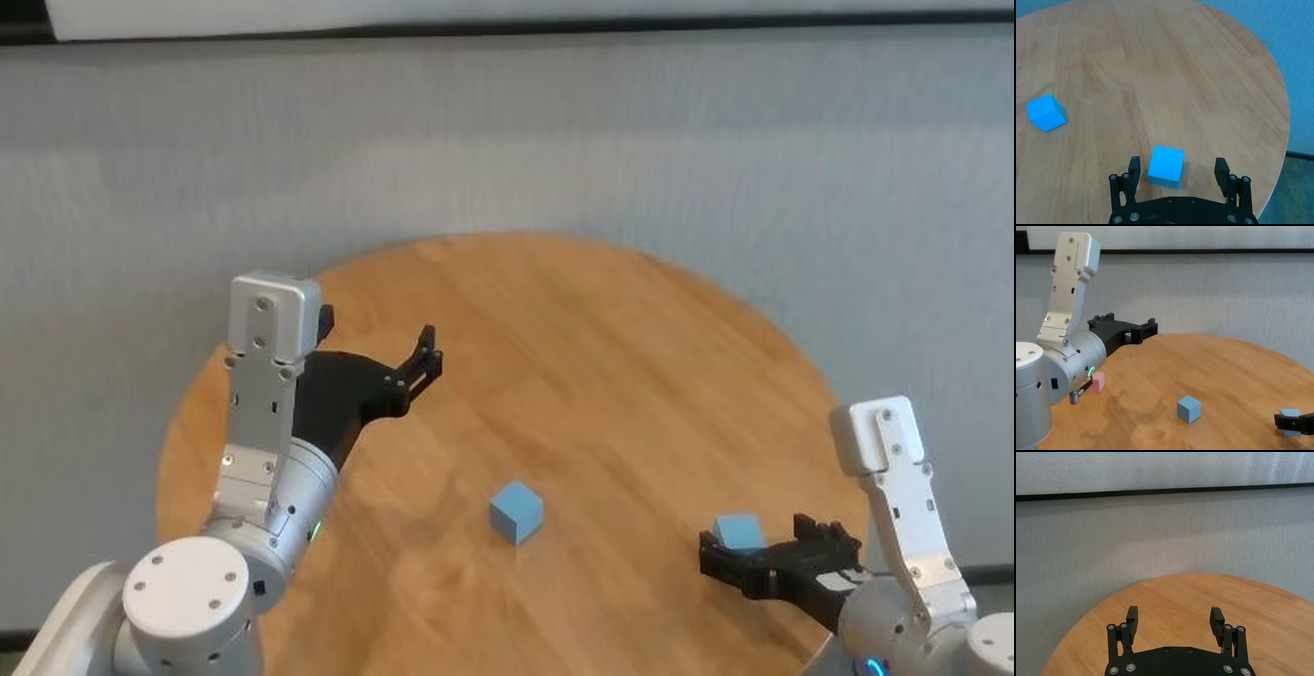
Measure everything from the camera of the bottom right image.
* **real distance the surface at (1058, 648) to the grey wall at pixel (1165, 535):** 352 millimeters
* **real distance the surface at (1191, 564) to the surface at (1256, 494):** 284 millimeters
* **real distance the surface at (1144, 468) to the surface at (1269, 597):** 426 millimeters
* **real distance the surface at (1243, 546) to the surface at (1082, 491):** 506 millimeters
